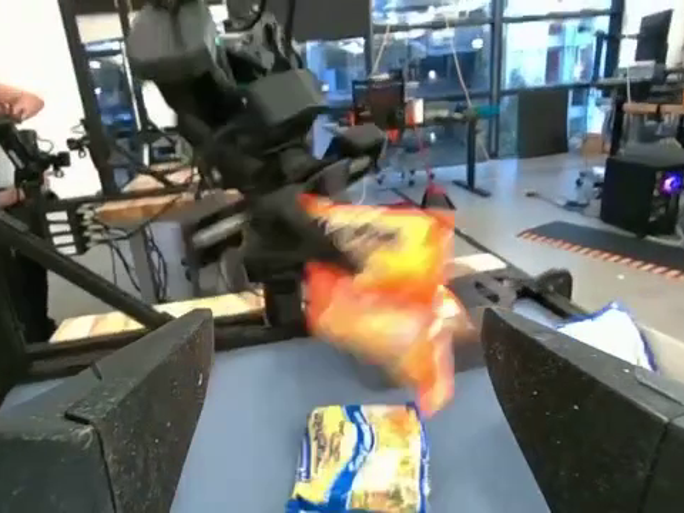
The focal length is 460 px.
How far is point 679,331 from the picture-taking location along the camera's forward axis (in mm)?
2124

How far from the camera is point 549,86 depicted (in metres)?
4.895

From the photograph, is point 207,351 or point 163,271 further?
point 163,271

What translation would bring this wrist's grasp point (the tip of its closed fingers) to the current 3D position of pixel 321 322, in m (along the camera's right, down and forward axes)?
(-0.020, 0.031, 0.235)

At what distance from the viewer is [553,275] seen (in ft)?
2.299

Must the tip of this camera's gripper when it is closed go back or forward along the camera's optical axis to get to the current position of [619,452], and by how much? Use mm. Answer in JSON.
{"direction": "back", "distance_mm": 41}

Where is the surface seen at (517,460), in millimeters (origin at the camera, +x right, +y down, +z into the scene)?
(155, 181, 420)

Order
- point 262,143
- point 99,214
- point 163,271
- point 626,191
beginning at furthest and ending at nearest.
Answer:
point 626,191, point 163,271, point 99,214, point 262,143

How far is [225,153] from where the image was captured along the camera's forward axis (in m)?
0.350

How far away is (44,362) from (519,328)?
654mm

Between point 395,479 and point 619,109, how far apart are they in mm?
4221

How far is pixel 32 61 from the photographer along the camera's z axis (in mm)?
2314

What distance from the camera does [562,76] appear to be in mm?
4793

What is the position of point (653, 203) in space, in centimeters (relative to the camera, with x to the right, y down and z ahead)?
(203.3, -35.1, 313.5)

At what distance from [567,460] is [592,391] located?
0.015m

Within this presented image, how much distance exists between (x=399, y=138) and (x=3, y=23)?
3.228 meters

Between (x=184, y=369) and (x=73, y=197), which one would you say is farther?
(x=73, y=197)

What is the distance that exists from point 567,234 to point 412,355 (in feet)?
11.259

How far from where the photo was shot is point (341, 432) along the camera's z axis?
417 millimetres

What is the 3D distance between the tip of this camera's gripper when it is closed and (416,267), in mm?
178

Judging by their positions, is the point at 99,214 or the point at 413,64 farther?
the point at 413,64

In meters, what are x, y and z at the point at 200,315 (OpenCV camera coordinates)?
(-0.031, 0.013, 0.099)

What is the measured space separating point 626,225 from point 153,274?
3.162 metres

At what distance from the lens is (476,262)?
2.810 ft

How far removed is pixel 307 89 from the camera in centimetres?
32.1

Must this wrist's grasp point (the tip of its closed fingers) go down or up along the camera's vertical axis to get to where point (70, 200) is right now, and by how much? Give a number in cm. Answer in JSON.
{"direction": "up", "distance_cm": 21.3}

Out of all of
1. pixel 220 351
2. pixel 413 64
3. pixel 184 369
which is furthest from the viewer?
pixel 413 64
